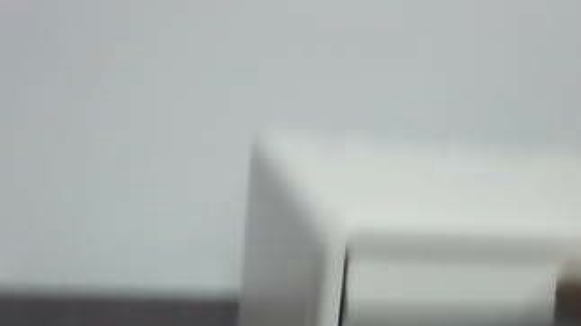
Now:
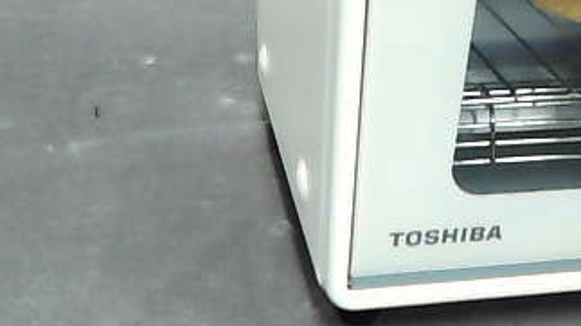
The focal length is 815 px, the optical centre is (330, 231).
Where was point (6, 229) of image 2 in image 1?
out of view
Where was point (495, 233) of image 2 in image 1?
out of view
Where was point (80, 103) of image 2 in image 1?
out of view
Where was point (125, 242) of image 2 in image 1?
out of view
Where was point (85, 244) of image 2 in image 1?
out of view
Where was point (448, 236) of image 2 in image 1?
out of view
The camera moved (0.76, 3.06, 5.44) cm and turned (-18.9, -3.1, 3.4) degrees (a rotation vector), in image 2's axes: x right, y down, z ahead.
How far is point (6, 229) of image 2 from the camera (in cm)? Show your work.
Same point in image 1: out of view, so can't triangulate
Estimated depth ≈ 35.9 cm
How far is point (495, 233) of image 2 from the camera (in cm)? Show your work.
Same point in image 1: out of view, so can't triangulate
Estimated depth ≈ 28.2 cm
